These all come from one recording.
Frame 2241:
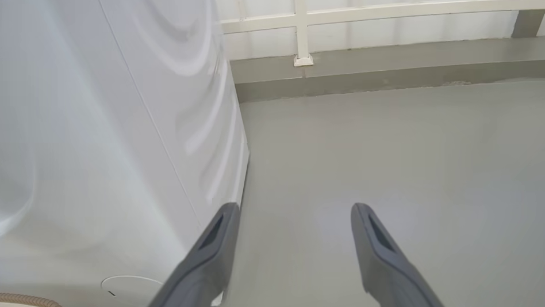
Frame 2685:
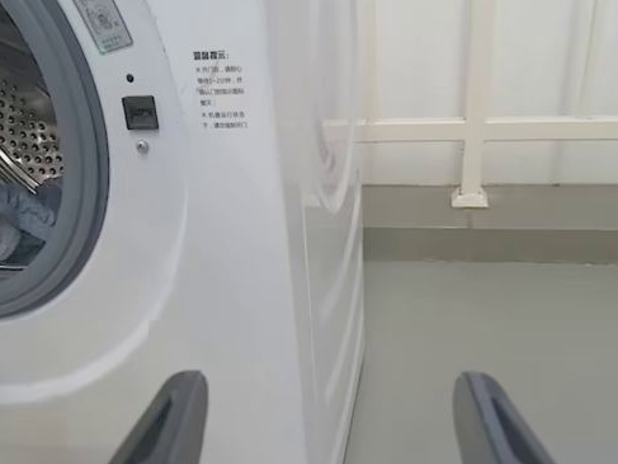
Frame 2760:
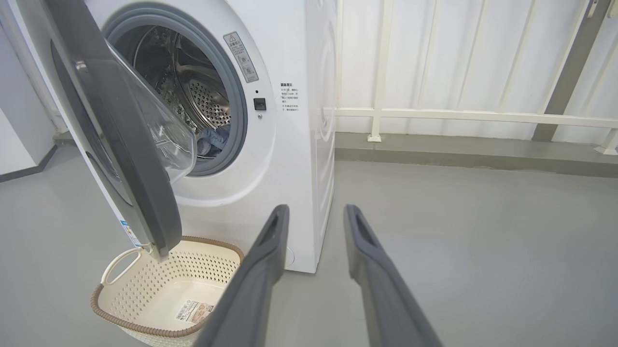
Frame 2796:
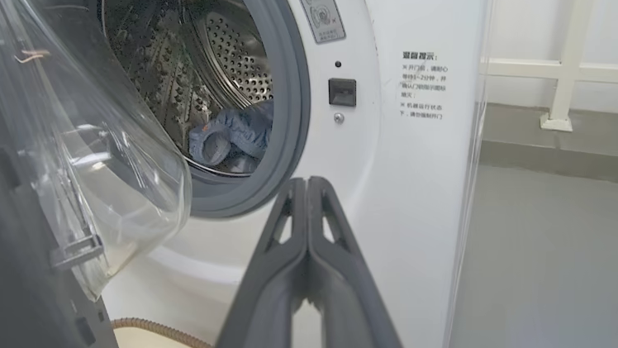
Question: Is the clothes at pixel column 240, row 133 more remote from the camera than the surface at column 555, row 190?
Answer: no

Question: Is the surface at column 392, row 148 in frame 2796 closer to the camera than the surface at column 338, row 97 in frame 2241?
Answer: yes

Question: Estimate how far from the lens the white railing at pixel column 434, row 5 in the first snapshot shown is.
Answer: ~847 mm

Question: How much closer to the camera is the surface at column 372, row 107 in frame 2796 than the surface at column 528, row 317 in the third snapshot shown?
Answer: 184 mm

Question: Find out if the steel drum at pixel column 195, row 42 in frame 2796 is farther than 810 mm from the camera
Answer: no

